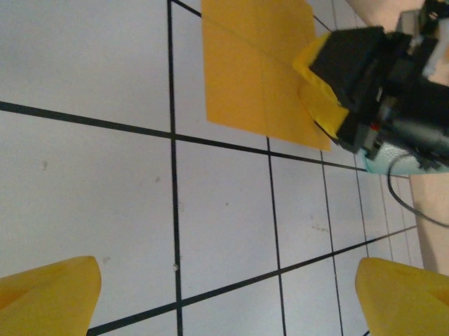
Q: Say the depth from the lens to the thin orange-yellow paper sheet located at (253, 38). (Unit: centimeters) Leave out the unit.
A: 25.5
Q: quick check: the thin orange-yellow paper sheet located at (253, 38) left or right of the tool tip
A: right
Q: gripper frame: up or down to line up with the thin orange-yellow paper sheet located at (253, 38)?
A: up
